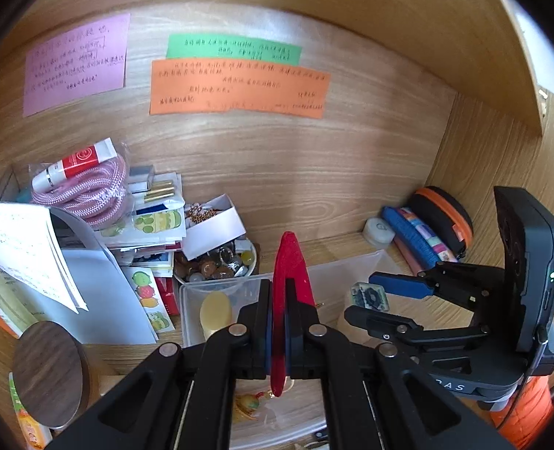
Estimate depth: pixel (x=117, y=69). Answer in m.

0.140 m

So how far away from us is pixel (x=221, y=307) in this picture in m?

0.158 m

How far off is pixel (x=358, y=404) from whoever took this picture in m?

0.040 m

